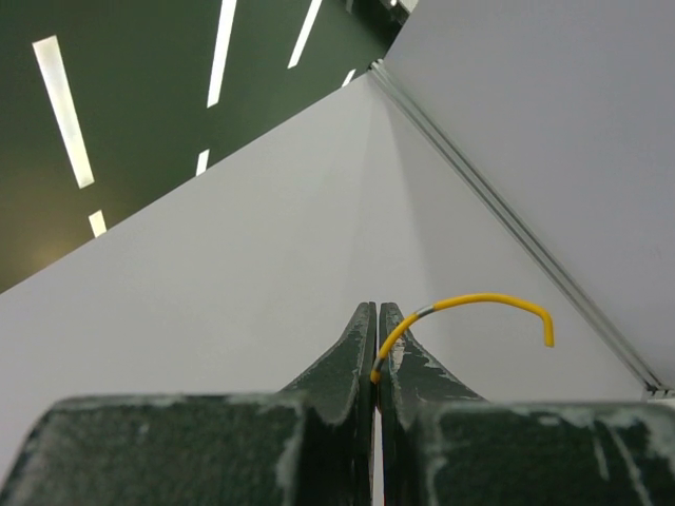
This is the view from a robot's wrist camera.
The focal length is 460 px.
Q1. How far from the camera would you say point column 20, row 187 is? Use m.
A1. Depth: 2.068 metres.

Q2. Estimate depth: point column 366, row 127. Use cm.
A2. Roughly 90.6 centimetres.

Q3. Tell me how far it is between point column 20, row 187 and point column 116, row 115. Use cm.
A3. They're about 49.4 centimetres apart.

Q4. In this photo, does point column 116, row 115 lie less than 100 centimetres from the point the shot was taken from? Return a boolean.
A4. False

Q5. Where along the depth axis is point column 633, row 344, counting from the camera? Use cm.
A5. About 93.6 centimetres from the camera.

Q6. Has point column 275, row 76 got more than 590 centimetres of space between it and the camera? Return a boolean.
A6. False

